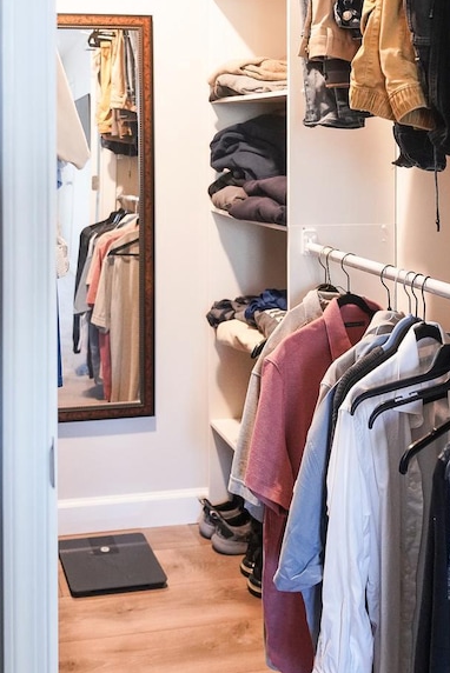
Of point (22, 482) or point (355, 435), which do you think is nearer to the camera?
point (22, 482)

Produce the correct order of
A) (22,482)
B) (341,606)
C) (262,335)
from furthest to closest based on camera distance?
(262,335) > (341,606) > (22,482)

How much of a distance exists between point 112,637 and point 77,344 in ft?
3.98

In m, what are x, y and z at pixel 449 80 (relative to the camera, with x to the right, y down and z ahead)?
(0.42, -0.48, 2.04)

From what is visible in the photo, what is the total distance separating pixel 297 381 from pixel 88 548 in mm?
1532

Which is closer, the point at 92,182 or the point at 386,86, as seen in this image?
the point at 386,86

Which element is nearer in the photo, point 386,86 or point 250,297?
point 386,86

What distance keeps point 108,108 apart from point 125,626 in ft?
5.85

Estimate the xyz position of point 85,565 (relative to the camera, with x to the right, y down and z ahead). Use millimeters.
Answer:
(-458, 753, 3697)

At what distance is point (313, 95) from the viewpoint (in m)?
2.61

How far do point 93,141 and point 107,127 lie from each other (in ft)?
0.24

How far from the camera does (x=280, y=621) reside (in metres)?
2.57

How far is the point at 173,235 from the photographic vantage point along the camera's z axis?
4.05m

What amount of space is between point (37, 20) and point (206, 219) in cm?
262

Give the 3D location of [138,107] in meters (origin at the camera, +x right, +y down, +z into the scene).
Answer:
(-0.31, -0.81, 3.94)

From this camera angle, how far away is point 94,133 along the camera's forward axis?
13.0 feet

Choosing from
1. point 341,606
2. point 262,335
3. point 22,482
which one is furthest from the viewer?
point 262,335

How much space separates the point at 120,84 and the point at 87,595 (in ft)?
5.72

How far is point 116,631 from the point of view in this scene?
10.6 ft

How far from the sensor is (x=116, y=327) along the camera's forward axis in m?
4.04

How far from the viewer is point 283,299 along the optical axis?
367cm

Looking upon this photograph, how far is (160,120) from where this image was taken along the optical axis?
3.97 metres

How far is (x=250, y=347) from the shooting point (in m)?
3.49
